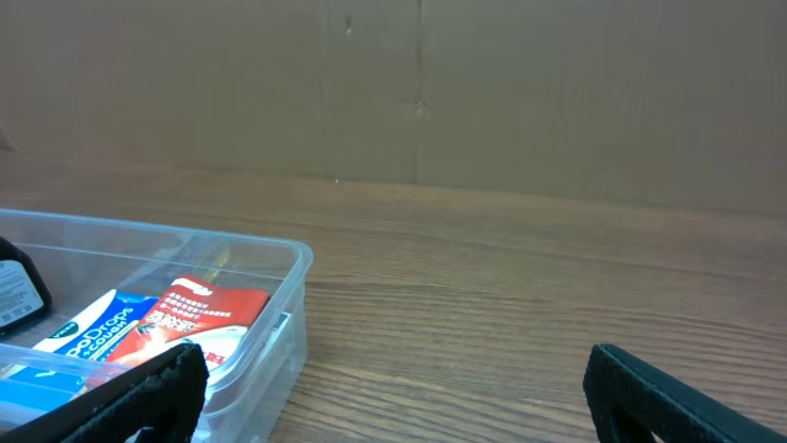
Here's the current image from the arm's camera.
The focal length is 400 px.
how far sideways is the container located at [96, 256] from the tool tip
Measure in inches. Tell me briefly.
Answer: Should be 10.3 inches to the left.
Would the container remain out ahead of the end effector after it moves 20 inches forward?
Answer: no
